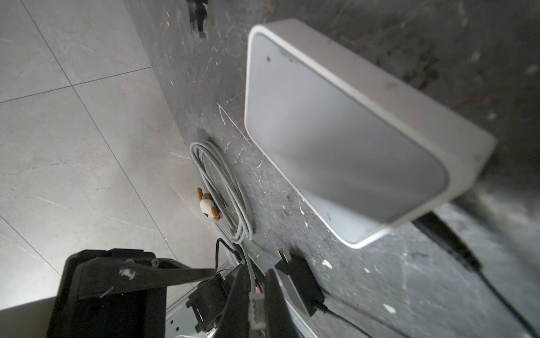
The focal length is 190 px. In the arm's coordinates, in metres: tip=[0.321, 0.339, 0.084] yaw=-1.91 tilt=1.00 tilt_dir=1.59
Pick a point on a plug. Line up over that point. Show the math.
Plug: at (257, 313)
Where the gripper would land: (322, 225)
Offset right in the image ≈ 0.014 m (measured in the arm's xy plane; from this camera angle, the point appears left of the landing spot)
Offset up in the image ≈ 0.014 m (measured in the arm's xy plane; from this camera angle, the point appears below the landing spot)
Image right, in the arm's axes = (cos(yaw), sin(yaw)) = (cos(-1.91), sin(-1.91)) = (-0.333, -0.943)
Image up, in the arm's axes = (-sin(yaw), cos(yaw)) = (0.943, -0.333)
Move = offset right · image right + offset up · image up = 0.014 · (-0.333, -0.943) + 0.014 · (0.943, -0.333) = (0.009, -0.018) m
Target = tip + move = (0.321, 0.339) + (0.009, -0.018) = (0.330, 0.321) m
Distance to move = √(0.009² + (-0.018)²) = 0.02012 m
Already lined up (within 0.02 m)? 0.02012 ≥ 0.02, so no
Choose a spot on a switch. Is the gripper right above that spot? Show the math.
Switch: at (335, 132)
Where the gripper would land: (322, 225)
Offset right in the image ≈ -0.008 m (measured in the arm's xy plane; from this camera angle, the point appears right of the landing spot)
Offset up in the image ≈ 0.059 m
Image right, in the arm's axes = (cos(yaw), sin(yaw)) = (cos(-1.91), sin(-1.91)) = (-0.333, -0.943)
Image up, in the arm's axes = (-sin(yaw), cos(yaw)) = (0.943, -0.333)
Move = offset right · image right + offset up · image up = -0.008 · (-0.333, -0.943) + 0.059 · (0.943, -0.333) = (0.058, -0.012) m
Target = tip + move = (0.321, 0.339) + (0.058, -0.012) = (0.379, 0.327) m
Distance to move = √(0.058² + (-0.012)²) = 0.059 m
Lined up (within 0.02 m)? 0.059 ≥ 0.02, so no
